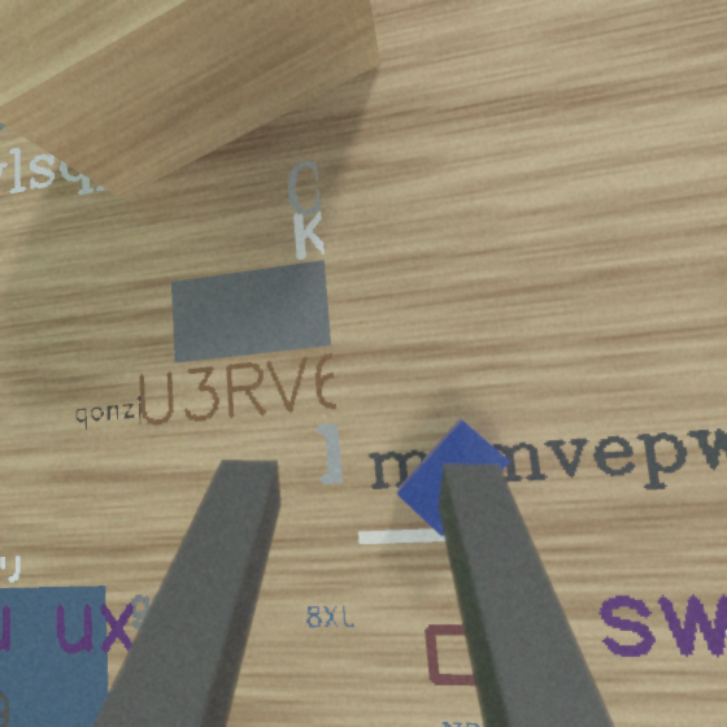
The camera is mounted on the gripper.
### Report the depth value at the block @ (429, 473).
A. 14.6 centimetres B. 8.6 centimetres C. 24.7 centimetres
A

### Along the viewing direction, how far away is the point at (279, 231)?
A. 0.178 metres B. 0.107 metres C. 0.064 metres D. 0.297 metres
A

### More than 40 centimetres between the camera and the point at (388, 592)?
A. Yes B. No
B

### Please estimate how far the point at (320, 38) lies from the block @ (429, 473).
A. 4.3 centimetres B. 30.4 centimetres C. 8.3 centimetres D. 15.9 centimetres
D

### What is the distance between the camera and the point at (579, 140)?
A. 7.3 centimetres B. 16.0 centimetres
B

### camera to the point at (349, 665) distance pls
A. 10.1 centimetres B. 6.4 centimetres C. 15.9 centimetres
C

